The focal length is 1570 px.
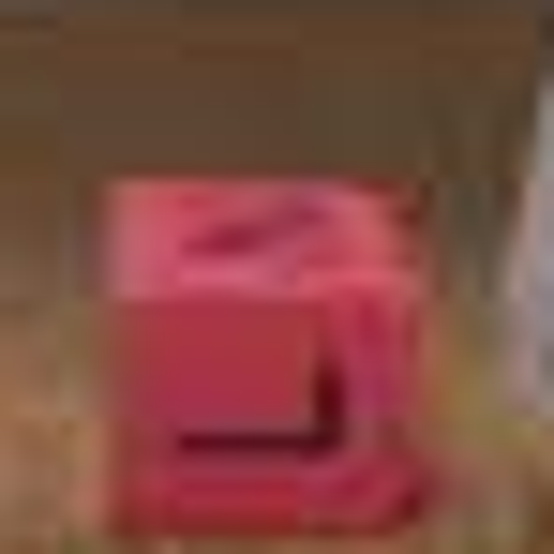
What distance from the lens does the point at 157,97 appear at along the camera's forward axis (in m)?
0.344

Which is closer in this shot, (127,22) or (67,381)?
(67,381)

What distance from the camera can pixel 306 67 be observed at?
0.371 metres

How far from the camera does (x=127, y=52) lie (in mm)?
374

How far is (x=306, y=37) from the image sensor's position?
39.4 centimetres

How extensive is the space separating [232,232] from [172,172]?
11.8 centimetres

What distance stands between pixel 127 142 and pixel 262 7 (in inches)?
4.53

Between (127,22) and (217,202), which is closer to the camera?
(217,202)

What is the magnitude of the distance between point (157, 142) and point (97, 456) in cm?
12.5

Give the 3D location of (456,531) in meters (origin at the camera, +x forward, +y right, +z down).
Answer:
(0.194, 0.022, 0.031)

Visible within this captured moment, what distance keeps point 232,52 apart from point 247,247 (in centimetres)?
20.4

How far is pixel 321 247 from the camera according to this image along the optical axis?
18.3cm

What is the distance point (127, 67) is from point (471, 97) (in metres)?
0.079

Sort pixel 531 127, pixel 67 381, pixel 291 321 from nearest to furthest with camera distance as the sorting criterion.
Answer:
pixel 291 321 < pixel 67 381 < pixel 531 127

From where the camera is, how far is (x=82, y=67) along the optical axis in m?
0.360

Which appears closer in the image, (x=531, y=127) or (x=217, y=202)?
(x=217, y=202)

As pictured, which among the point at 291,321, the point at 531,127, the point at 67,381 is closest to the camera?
the point at 291,321

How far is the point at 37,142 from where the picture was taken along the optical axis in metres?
0.311

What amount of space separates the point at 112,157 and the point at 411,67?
0.098 m

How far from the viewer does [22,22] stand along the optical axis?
391 millimetres

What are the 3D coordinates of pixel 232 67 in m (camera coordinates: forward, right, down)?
(0.368, -0.010, -0.049)

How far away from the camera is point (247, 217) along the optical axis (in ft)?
0.625

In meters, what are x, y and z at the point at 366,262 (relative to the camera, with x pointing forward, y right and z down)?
(0.181, 0.010, -0.002)
